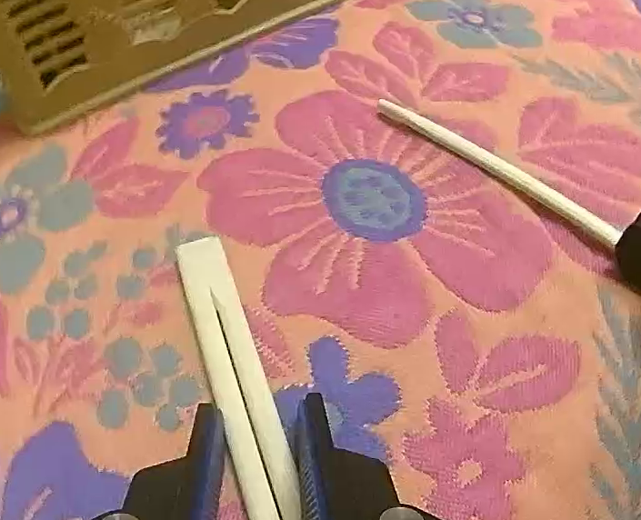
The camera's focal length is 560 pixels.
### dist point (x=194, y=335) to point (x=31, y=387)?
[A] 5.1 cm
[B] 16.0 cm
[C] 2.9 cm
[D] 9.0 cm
A

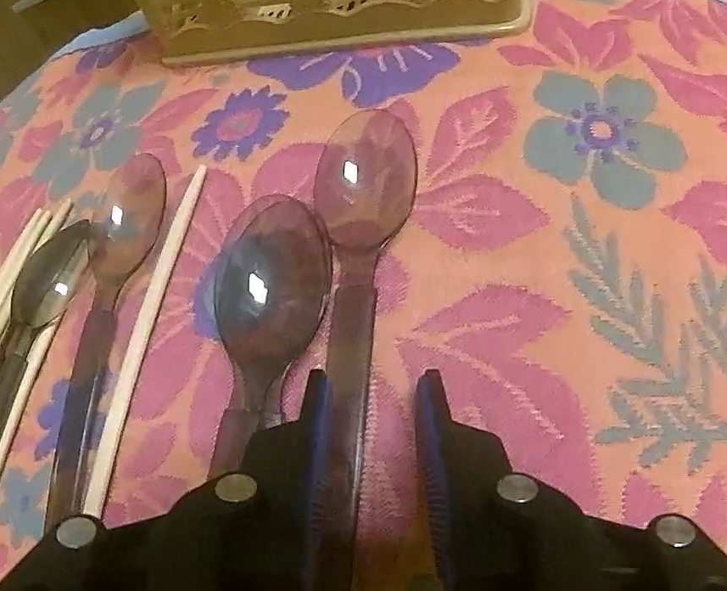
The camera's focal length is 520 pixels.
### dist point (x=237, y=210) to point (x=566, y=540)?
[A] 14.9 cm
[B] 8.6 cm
A

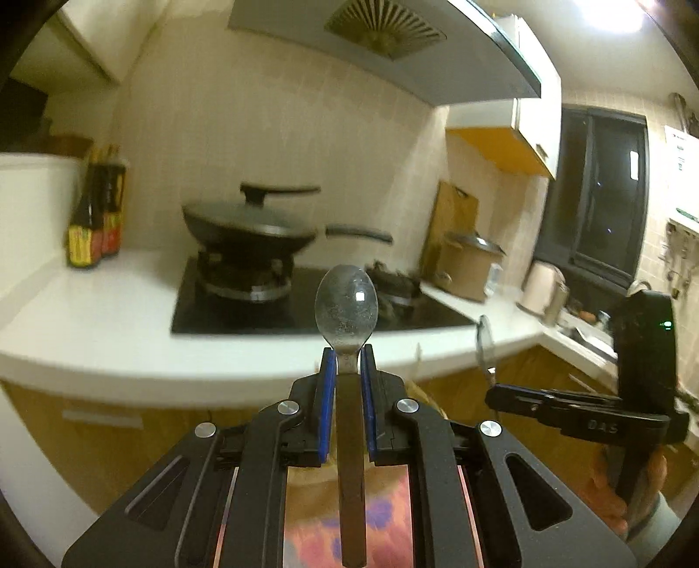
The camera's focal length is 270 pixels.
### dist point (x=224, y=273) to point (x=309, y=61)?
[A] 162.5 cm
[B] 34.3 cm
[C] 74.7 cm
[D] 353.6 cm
C

